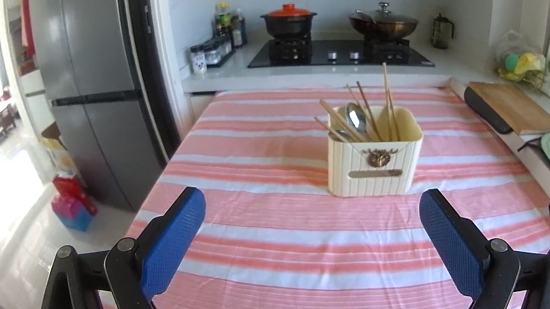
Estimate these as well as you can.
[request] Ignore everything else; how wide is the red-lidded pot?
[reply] 19.9 cm
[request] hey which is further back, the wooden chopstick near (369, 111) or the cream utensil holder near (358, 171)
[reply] The wooden chopstick
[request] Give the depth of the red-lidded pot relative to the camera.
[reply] 100.7 cm
